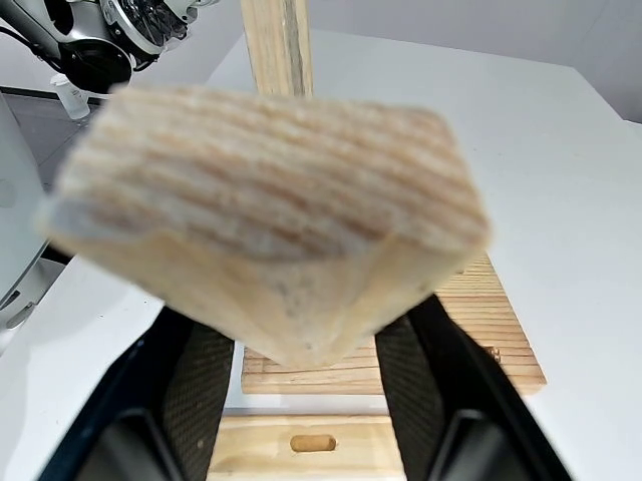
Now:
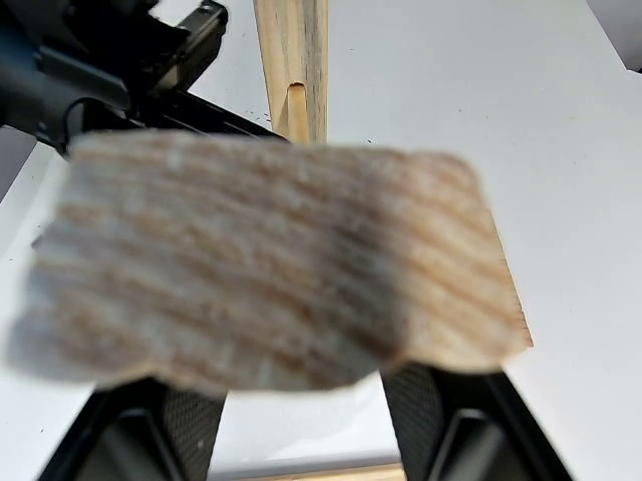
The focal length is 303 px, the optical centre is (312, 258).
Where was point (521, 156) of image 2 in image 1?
[531, 182]
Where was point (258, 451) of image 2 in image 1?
[316, 395]
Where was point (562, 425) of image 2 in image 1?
[603, 397]
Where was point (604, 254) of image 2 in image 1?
[621, 257]
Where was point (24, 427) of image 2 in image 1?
hidden
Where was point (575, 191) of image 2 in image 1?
[585, 208]
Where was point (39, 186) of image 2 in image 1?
hidden
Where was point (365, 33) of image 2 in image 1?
[390, 98]
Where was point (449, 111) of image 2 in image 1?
[465, 149]
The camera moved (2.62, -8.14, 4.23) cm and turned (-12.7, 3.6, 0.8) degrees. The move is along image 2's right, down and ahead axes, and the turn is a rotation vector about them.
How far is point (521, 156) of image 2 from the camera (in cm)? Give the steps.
Same point in image 1: (531, 182)
Lens distortion: small
With the camera's turn undone = (531, 182) rotated by (12.7, -3.6, -0.8) degrees = (518, 107)
Parallax in y = 107 − 156 = -49 px
Pixels from centre = 107 − 258 = -151 px
Depth = (focal length × move down − pixels from centre × move ahead) / parallax = (303 × (-8.14) − (-151) × 4.23) / (-49) = (-2466.42 − (-638.73)) / (-49) = -1827.69 / (-49) = 37.3 cm
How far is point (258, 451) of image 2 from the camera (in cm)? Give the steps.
Same point in image 1: (316, 395)
Lens distortion: small
With the camera's turn undone = (316, 395) rotated by (12.7, -3.6, -0.8) degrees = (299, 320)
Parallax in y = 320 − 451 = -131 px
Pixels from centre = 320 − 258 = 62 px
Depth = (focal length × move down − pixels from centre × move ahead) / parallax = (303 × (-8.14) − 62 × 4.23) / (-131) = (-2466.42 − 262.26) / (-131) = -2728.68 / (-131) = 20.8 cm
